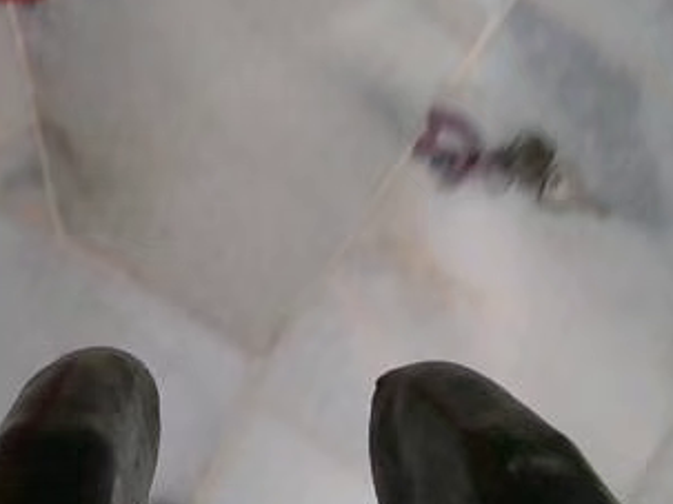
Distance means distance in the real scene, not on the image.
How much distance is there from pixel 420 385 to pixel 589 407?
0.62 metres

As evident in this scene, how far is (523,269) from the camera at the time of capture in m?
0.68

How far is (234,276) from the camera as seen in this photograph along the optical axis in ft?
2.12

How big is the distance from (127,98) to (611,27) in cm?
37.0

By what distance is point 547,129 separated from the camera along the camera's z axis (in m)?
0.70

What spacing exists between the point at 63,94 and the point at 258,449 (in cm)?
29.6

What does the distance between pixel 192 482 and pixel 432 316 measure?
0.696 ft

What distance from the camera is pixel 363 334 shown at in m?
0.65

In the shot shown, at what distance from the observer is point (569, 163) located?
70.0cm

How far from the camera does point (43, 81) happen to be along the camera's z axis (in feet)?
2.11

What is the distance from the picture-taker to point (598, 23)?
72.1 centimetres

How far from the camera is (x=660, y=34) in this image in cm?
72.8

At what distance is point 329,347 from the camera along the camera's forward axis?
2.127 ft

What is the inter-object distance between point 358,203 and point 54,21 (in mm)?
262

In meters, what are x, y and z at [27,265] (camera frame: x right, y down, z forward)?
(-0.224, 0.009, 0.622)

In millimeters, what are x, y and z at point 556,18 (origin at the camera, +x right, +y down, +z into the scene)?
(162, -174, 716)

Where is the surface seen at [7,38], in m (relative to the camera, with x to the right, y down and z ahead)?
(-0.243, -0.157, 0.645)

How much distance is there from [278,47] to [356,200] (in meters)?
0.13
